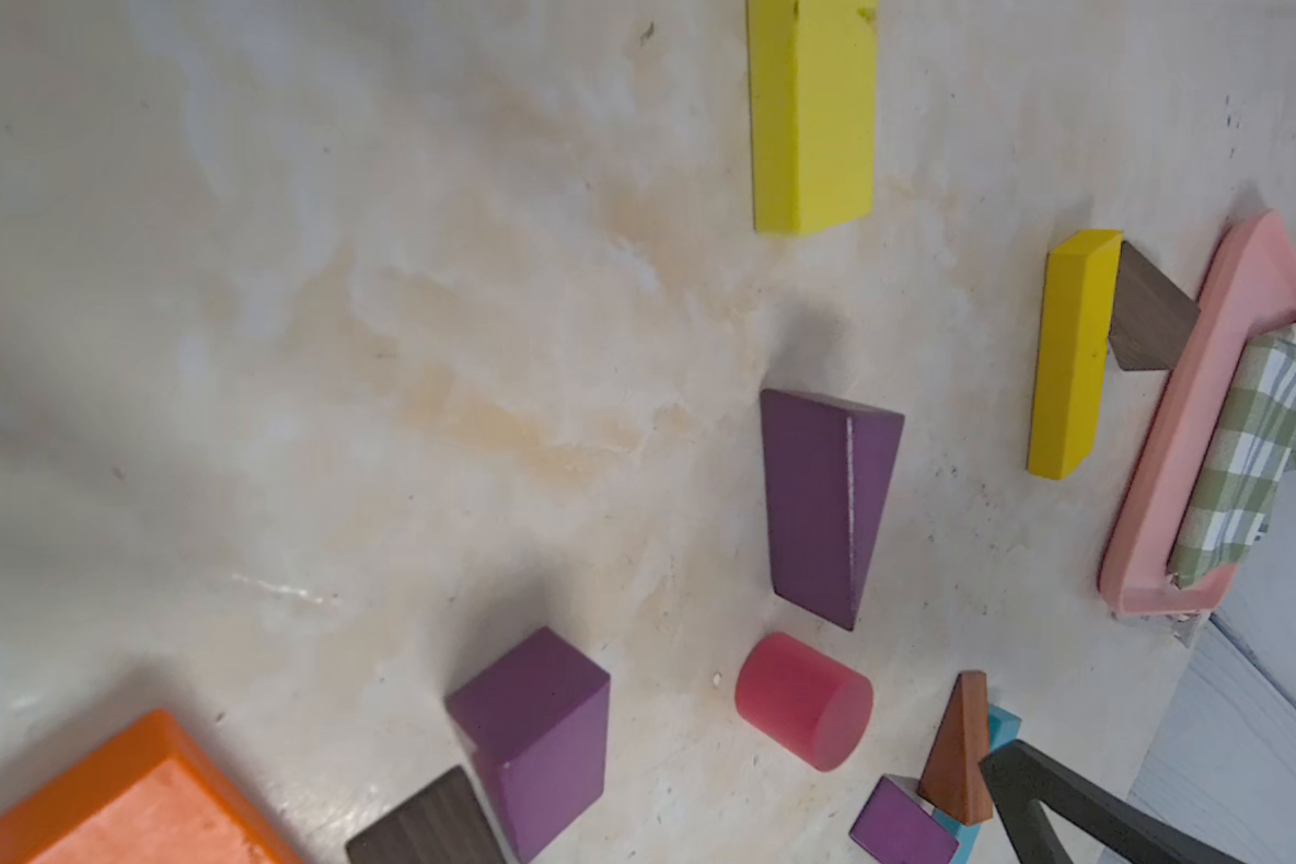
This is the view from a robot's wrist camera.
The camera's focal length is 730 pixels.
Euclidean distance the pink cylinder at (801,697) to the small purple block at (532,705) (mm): 93
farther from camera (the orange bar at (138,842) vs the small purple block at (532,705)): small purple block
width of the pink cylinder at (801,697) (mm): 39
